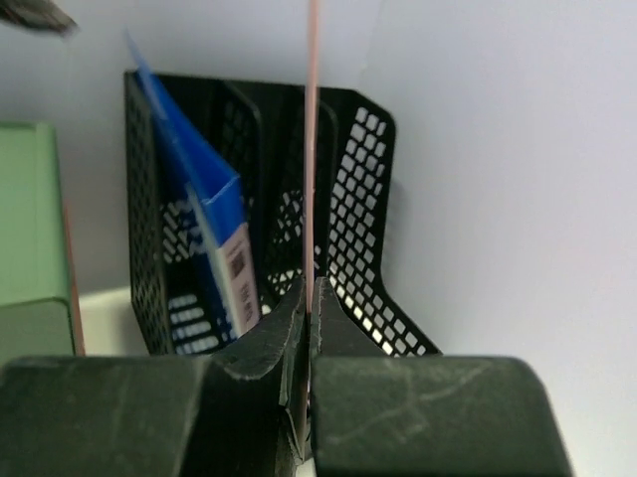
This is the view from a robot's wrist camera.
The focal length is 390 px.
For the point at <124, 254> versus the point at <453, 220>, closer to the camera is the point at <453, 220>.
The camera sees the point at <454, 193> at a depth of 407 mm.
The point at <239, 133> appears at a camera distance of 351 mm.
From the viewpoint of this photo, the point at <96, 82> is 367 mm away.
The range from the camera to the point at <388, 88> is 469 mm.
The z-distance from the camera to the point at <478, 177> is 380 mm.
